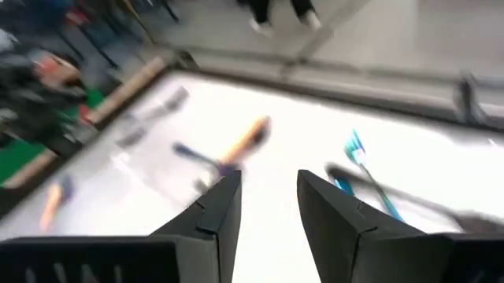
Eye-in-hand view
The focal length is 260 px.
Input: After a forward step of 51 cm, would the gripper's fingertips sit beyond the iridescent fork at column 358, row 154? Return a boolean.
Output: True
Input: Is the straight-line separation between the black fork at column 370, row 187 and the gripper's fingertips more than 11 cm? Return a boolean.
Output: True
Input: Which lateral direction should the iridescent fork at column 358, row 154 be displaced in so that it is horizontally centred in the frame, the camera remaining stationary?
Output: Left.
